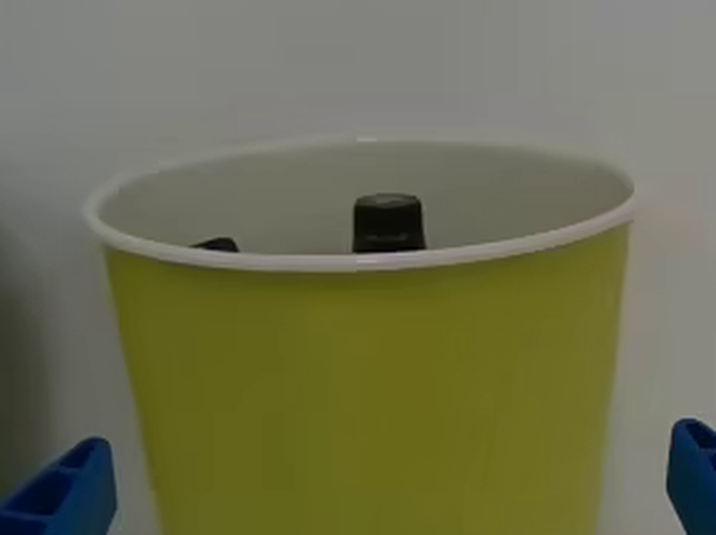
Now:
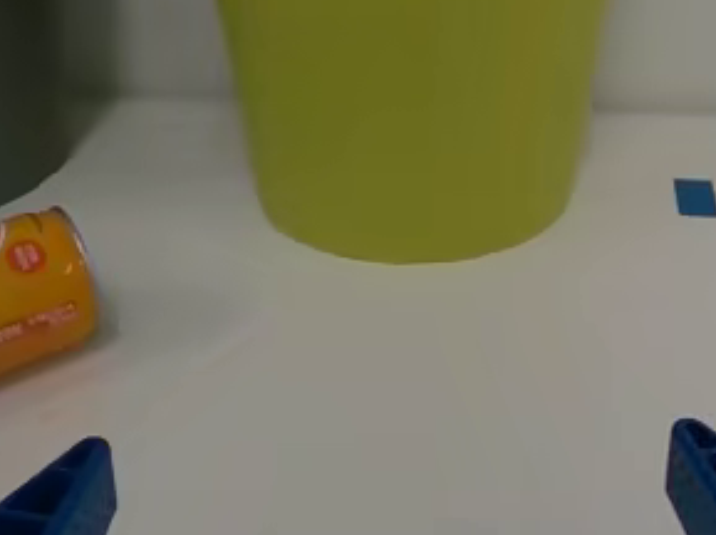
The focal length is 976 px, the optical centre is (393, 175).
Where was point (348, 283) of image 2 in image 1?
out of view
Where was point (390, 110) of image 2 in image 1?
out of view
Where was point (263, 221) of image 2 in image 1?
out of view
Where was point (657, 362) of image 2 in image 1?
out of view
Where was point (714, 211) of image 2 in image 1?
out of view
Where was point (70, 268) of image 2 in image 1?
out of view
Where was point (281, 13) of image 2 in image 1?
out of view
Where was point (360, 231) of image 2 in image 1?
out of view
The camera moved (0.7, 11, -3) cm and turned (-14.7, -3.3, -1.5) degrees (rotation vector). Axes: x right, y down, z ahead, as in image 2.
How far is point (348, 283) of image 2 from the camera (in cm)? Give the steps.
Same point in image 1: out of view, so can't triangulate
Depth ≈ 41.2 cm
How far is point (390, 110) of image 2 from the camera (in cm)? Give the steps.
Same point in image 1: out of view, so can't triangulate
Depth ≈ 38.6 cm
